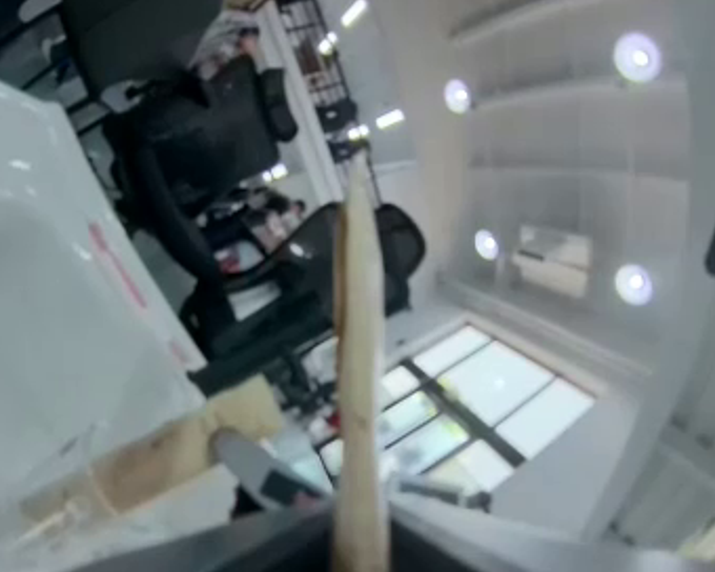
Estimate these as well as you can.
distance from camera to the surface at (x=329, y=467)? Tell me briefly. Looks like 14.3 ft.
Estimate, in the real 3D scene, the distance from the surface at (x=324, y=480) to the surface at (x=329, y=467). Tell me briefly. ~0.9 ft
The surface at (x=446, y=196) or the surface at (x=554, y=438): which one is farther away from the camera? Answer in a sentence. The surface at (x=446, y=196) sits farther back.
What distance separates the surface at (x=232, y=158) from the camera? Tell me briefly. About 4.1 ft.
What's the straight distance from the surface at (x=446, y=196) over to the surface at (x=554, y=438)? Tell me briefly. Somewhere around 15.8 ft.
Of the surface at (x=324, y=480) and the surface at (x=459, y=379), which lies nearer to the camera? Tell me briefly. The surface at (x=324, y=480), it seems.
